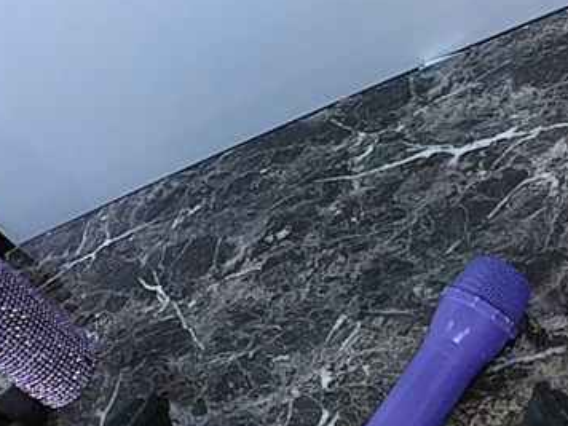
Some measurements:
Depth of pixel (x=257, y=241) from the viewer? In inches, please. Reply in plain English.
The camera sees pixel (x=257, y=241) at a depth of 20.1 inches.
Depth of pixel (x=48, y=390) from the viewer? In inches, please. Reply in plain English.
The camera sees pixel (x=48, y=390) at a depth of 7.9 inches.
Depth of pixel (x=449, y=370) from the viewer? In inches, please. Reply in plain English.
The camera sees pixel (x=449, y=370) at a depth of 10.4 inches.
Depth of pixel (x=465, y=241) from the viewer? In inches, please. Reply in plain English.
The camera sees pixel (x=465, y=241) at a depth of 14.4 inches.
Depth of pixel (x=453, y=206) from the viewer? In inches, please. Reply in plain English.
The camera sees pixel (x=453, y=206) at a depth of 15.5 inches.
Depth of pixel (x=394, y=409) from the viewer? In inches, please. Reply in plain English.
The camera sees pixel (x=394, y=409) at a depth of 10.7 inches.
